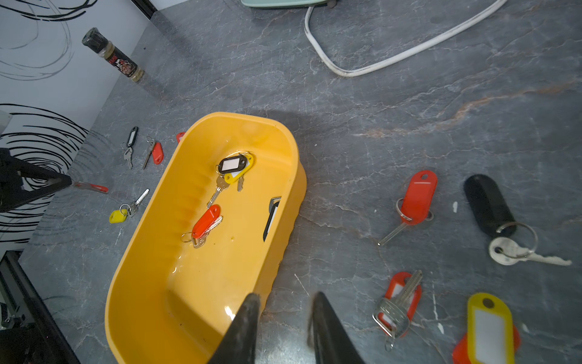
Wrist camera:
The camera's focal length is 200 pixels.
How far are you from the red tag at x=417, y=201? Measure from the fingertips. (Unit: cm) 14.2 cm.
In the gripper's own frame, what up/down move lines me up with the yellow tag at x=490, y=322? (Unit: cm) Down 5.6 cm.
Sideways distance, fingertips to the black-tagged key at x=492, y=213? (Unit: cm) Right 16.1 cm.
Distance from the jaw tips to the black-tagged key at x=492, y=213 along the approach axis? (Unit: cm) 7.1 cm.
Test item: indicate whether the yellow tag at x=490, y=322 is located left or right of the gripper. Right.
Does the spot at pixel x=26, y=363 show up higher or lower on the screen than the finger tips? Lower.
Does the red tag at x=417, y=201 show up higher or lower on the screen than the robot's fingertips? Higher.
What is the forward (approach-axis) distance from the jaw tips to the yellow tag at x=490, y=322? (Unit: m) 0.023 m.
